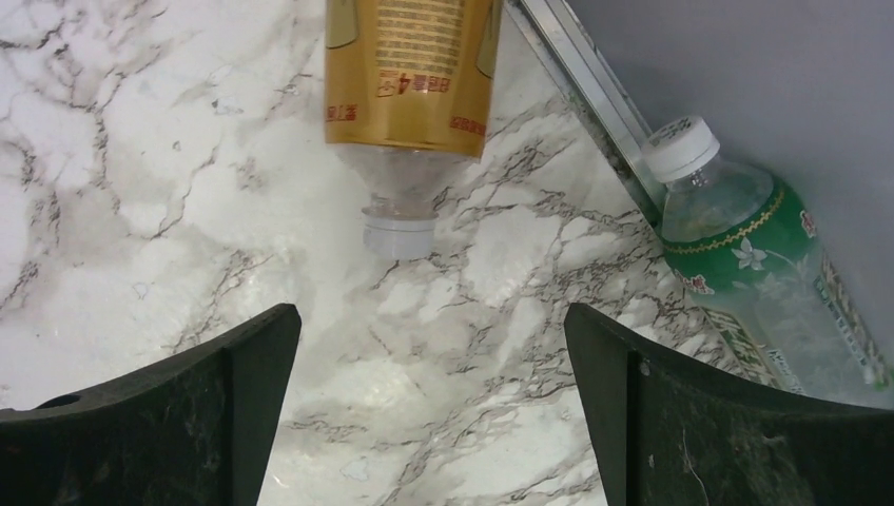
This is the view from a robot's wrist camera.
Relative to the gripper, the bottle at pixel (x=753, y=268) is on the right.
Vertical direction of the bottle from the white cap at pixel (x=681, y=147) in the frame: down
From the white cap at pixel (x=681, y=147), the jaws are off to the left as seen in the photo.
